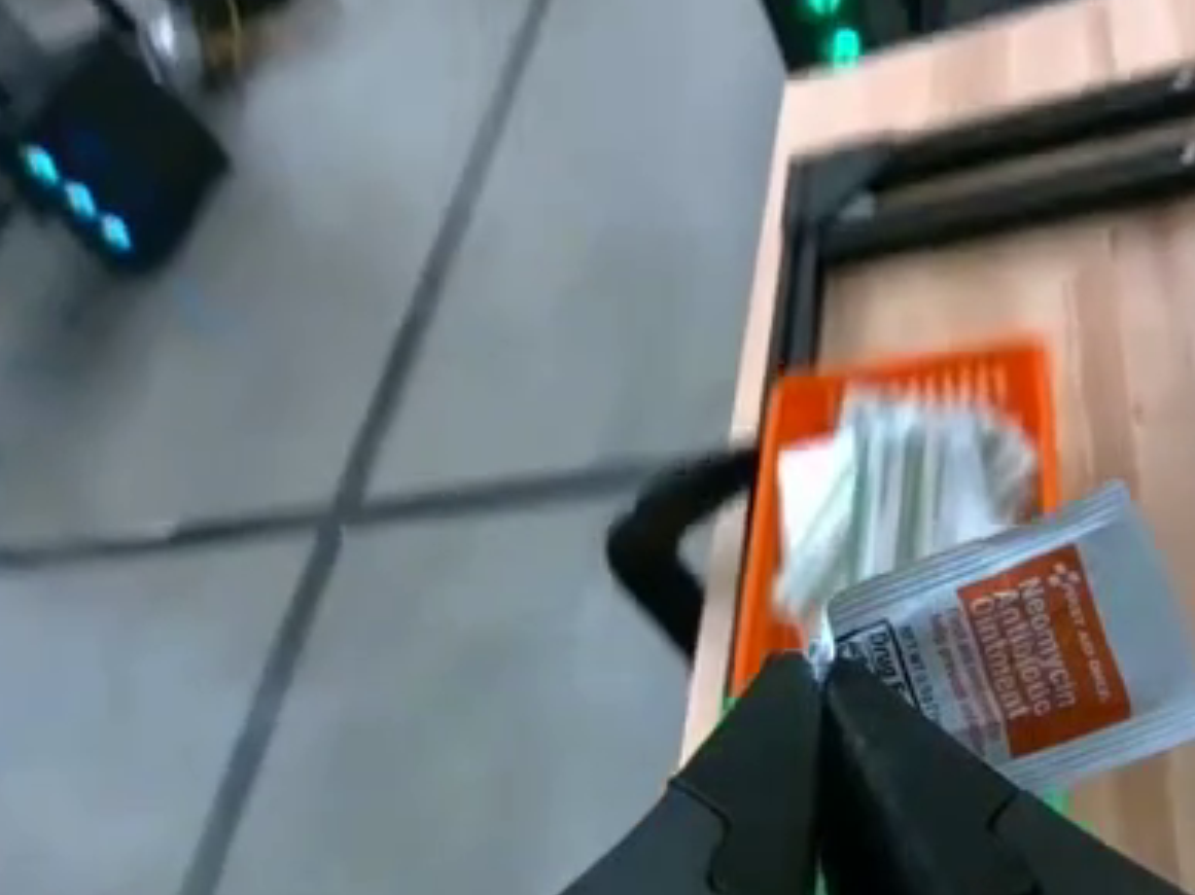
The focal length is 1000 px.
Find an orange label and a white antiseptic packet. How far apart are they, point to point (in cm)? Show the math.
Orange label: pixel (1054, 680), depth ~ 10.9 cm
White antiseptic packet: pixel (1020, 631), depth ~ 10.9 cm
Gap in the image plane ~ 0.7 cm
Depth gap = 10.9 - 10.9 = 0.0 cm
Distance = sqrt(gap in the image plane**2 + depth gap**2) = sqrt(0.7**2 + 0.0**2) = 0.7 cm
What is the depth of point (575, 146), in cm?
236.4
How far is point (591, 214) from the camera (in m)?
2.184
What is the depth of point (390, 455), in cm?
201.1
